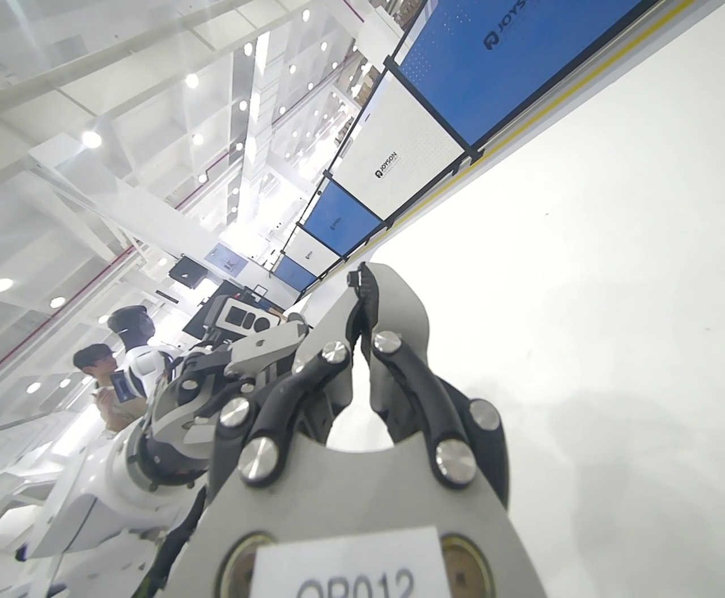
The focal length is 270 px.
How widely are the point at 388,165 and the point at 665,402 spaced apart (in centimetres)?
299.2

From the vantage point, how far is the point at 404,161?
2.68 meters

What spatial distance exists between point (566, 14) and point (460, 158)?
1060 millimetres

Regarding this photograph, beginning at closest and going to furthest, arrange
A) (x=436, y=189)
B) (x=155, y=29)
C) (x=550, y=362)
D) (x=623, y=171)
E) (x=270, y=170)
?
(x=550, y=362)
(x=623, y=171)
(x=436, y=189)
(x=155, y=29)
(x=270, y=170)

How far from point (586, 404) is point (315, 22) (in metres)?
9.36

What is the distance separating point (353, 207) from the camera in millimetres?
3516

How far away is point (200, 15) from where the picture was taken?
475.8 cm

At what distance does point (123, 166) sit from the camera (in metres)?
5.04

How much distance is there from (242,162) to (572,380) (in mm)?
8010

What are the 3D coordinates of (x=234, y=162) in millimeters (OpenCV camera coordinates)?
(-3435, -3184, 6571)

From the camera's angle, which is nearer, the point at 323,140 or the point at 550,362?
the point at 550,362

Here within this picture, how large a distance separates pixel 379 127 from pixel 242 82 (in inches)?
224.53

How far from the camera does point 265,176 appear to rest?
254.46 inches

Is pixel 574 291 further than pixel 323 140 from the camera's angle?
No

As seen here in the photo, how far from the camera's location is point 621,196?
0.24 metres

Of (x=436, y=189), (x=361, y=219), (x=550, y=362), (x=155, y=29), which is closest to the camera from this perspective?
(x=550, y=362)

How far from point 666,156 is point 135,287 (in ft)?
26.17

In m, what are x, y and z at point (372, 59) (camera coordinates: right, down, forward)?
(0.150, -6.310, 7.123)

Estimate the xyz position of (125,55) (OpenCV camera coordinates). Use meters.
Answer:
(-4.121, -3.891, 4.252)

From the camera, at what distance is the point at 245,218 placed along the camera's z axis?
649.9 centimetres

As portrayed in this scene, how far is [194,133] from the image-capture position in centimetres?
574.1

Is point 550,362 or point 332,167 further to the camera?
point 332,167

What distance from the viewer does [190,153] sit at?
5939mm
